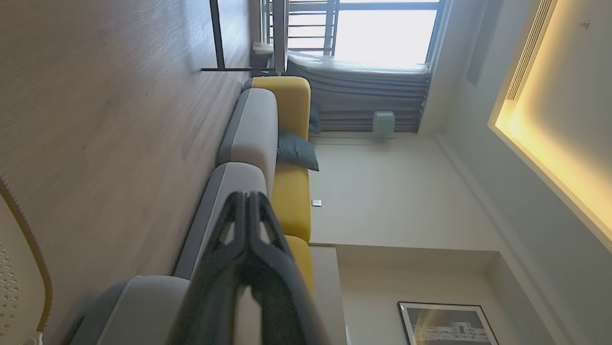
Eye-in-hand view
From the viewpoint of this photo, the spot at [486, 116] is 11 ft away.
From the viewpoint of this photo, the spot at [374, 142] is 13 ft away.
From the viewpoint of this photo, the spot at [201, 205] is 5 ft away.
From the viewpoint of this photo, the spot at [609, 39] is 7 ft away.
